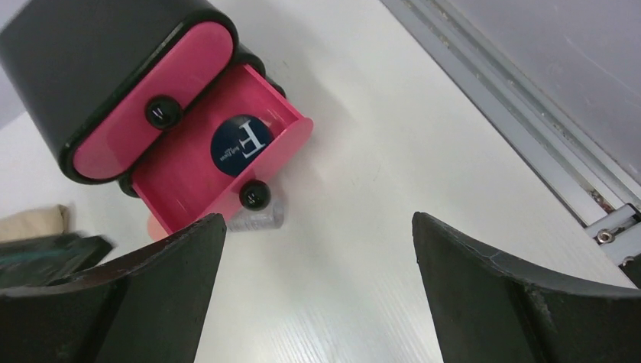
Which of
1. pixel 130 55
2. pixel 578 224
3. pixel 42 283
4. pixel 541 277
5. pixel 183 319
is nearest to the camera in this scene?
pixel 541 277

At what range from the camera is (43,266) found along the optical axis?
6.47 inches

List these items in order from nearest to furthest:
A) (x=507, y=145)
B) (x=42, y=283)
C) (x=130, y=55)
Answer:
1. (x=42, y=283)
2. (x=130, y=55)
3. (x=507, y=145)

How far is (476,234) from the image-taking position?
1.073ft

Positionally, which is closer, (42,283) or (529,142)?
(42,283)

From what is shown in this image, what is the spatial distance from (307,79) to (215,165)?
170 millimetres

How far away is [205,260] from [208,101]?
27.7 centimetres

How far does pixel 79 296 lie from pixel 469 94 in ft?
1.31

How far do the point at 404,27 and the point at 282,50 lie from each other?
0.540 feet

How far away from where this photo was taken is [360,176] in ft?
1.24

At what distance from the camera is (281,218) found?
384 mm

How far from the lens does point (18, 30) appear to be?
1.052 feet

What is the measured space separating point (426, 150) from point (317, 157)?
125 mm

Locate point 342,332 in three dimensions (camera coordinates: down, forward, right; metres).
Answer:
(0.155, 0.338, 0.023)

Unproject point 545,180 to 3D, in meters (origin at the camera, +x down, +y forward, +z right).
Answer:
(-0.001, 0.331, 0.227)

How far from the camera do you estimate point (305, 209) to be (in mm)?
385

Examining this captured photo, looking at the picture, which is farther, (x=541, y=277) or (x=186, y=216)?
(x=186, y=216)

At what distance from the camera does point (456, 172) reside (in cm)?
34.8

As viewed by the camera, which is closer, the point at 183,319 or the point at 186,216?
the point at 183,319

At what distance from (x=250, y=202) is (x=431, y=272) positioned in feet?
0.69

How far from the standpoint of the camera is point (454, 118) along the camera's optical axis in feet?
1.19

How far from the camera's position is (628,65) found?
0.900 ft

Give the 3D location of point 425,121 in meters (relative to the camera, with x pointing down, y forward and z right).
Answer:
(-0.068, 0.372, 0.118)
